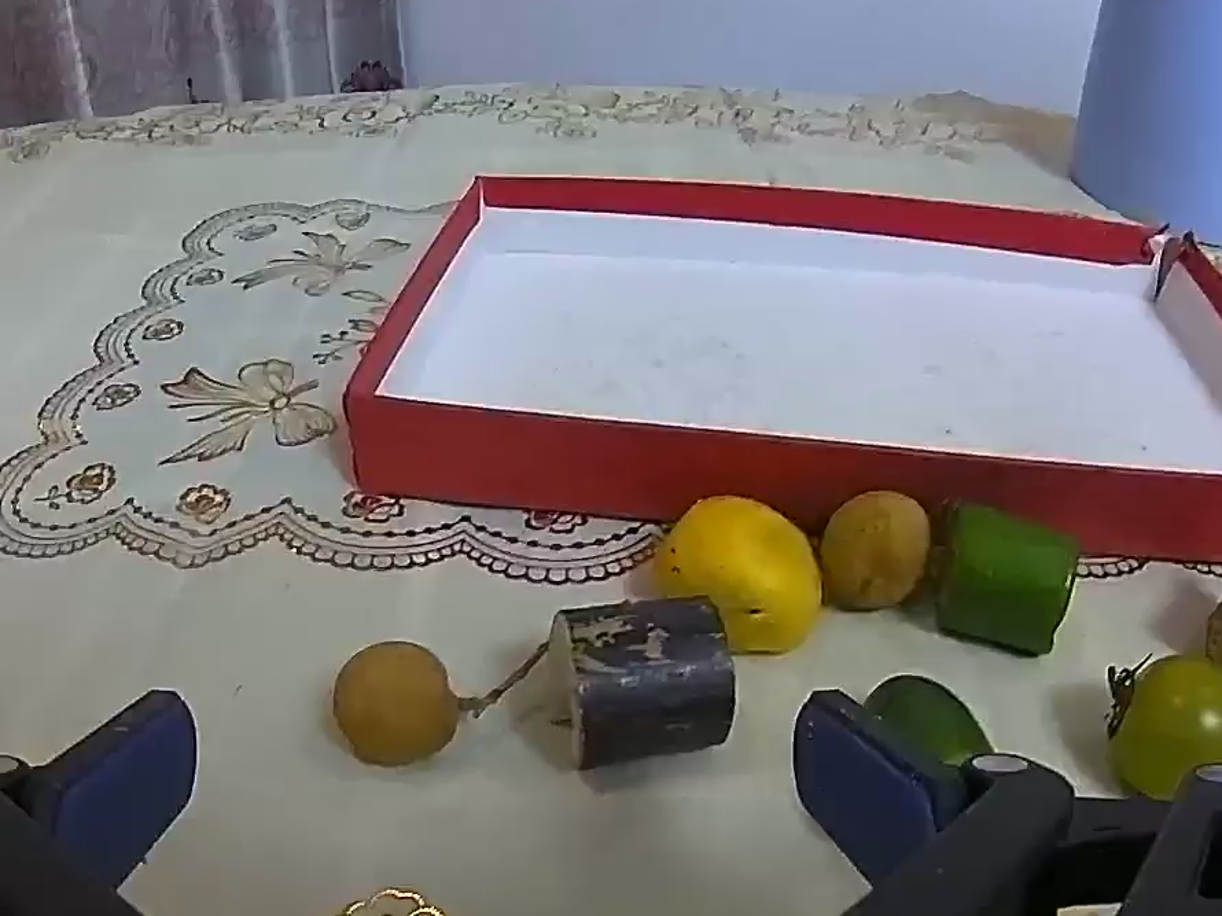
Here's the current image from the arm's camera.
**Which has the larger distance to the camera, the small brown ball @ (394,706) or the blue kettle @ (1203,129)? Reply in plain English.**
Looking at the small brown ball @ (394,706) and the blue kettle @ (1203,129), the one further back is the blue kettle.

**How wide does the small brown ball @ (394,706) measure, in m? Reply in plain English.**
A gripper closing on the small brown ball @ (394,706) needs an opening of about 0.026m.

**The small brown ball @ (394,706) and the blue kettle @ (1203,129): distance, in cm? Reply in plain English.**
Going straight from the small brown ball @ (394,706) to the blue kettle @ (1203,129) covers 53.5cm.

